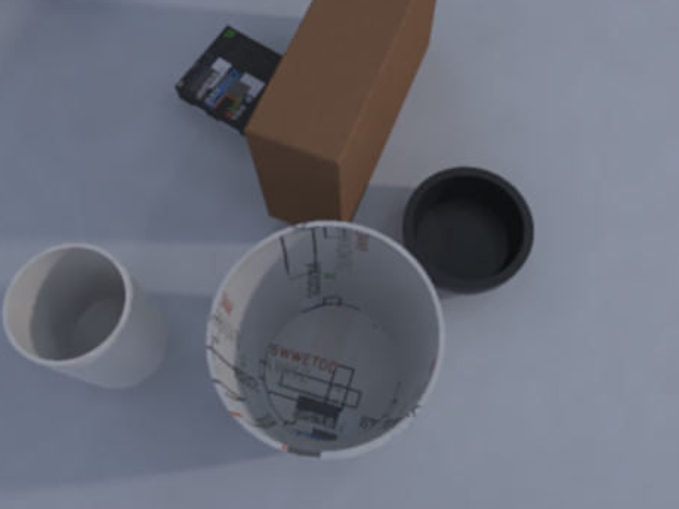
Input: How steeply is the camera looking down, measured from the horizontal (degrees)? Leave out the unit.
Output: 71
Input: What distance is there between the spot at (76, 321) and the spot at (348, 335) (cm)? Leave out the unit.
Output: 11
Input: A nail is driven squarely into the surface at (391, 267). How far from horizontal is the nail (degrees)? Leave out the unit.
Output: 3
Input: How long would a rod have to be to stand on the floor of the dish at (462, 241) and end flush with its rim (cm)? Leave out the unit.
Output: 2
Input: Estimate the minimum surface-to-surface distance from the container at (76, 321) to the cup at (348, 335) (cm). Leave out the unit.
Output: 3
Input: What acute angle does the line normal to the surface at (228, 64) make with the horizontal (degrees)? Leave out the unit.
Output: 90
